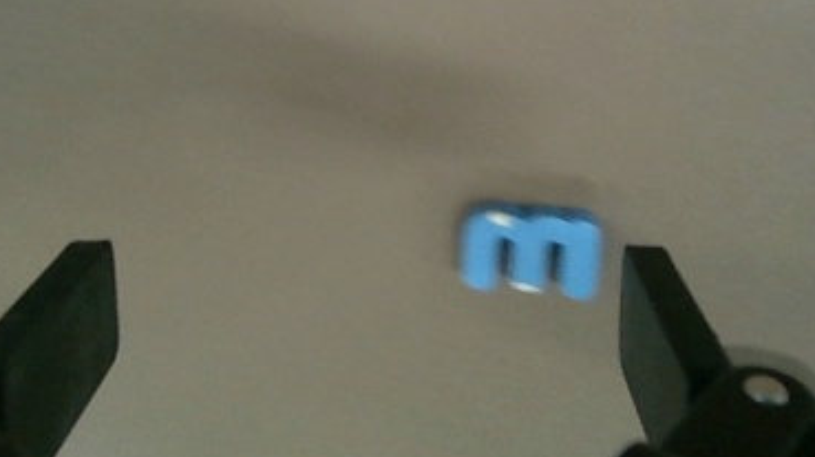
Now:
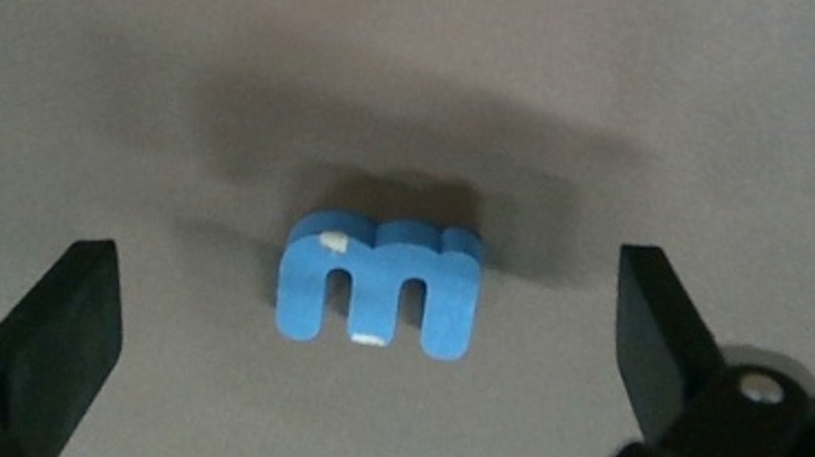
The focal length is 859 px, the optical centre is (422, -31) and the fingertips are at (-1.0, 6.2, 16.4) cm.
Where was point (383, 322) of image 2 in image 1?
[533, 275]
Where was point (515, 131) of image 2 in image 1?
[610, 141]
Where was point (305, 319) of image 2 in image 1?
[480, 274]
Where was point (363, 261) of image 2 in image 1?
[519, 231]
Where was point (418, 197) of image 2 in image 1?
[554, 187]
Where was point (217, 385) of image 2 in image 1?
[422, 327]
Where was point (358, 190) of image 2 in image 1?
[512, 184]
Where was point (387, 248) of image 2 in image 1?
[536, 222]
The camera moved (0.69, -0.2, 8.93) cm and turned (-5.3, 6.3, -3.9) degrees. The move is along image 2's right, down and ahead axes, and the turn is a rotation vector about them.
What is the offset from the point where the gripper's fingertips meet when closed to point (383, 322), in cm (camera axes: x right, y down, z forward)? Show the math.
Match in image 1: (533, 275)
Lens distortion: small
Corrected for the turn = (533, 275) rotated by (5.3, -6.3, 3.9) degrees = (419, 190)
Parallax in y = 190 - 322 = -132 px
Pixels from centre = 190 - (-31) = 221 px
Depth = (focal length * move down - pixels from centre * move ahead) / parallax = (859 * (-0.2) - 221 * 8.93) / (-132) = (-171.8 - 1973.53) / (-132) = -2145.33 / (-132) = 16.3 cm
Right of the camera = (x - centre x) * depth / focal length = (383 - 422) * 16.3 / 859 = -0.7 cm
Down from the camera = (y - centre y) * depth / focal length = (322 - (-31)) * 16.3 / 859 = 6.7 cm
Offset = (right, down, depth) - fingertips = (-0.7, 6.7, 16.3) - (-1.0, 6.2, 16.4) = (0.3, 0.5, -0.1) cm
Between the fingers? yes
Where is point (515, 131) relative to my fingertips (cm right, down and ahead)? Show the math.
Match in image 1: (610, 141)
Lens distortion: small
Corrected for the turn = (610, 141) rotated by (5.3, -6.3, 3.9) degrees = (502, 66)
Parallax in y = 66 - 131 = -65 px
Pixels from centre = 66 - (-31) = 97 px
Depth = (focal length * move down - pixels from centre * move ahead) / parallax = (859 * (-0.2) - 97 * 8.93) / (-65) = (-171.8 - 866.21) / (-65) = -1038.01 / (-65) = 16.0 cm
Right of the camera = (x - centre x) * depth / focal length = (515 - 422) * 16.0 / 859 = 1.7 cm
Down from the camera = (y - centre y) * depth / focal length = (131 - (-31)) * 16.0 / 859 = 3.0 cm
Offset = (right, down, depth) - fingertips = (1.7, 3.0, 16.0) - (-1.0, 6.2, 16.4) = (2.7, -3.2, -0.4) cm
Between the fingers? no
